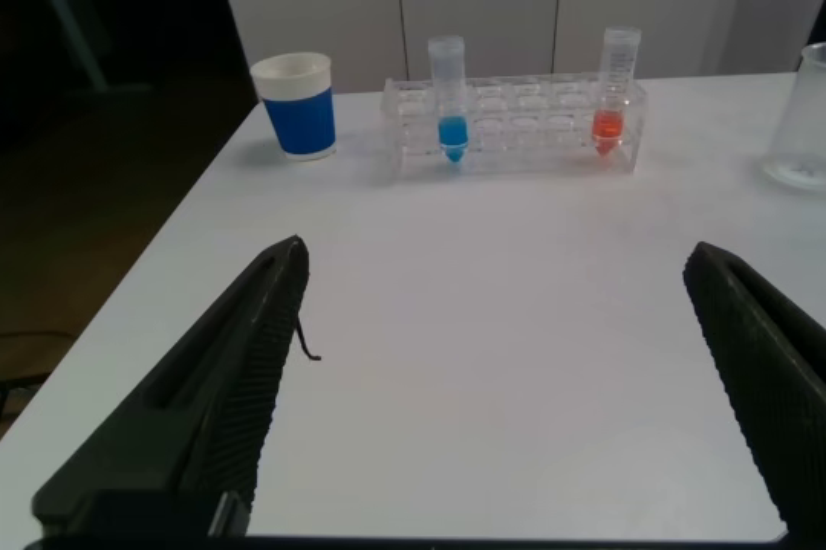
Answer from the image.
What would you say the width of the blue paper cup is in millimeters? 63
real length of the blue paper cup in millimeters? 107
What's the depth of the blue paper cup in this frame in millimeters? 504
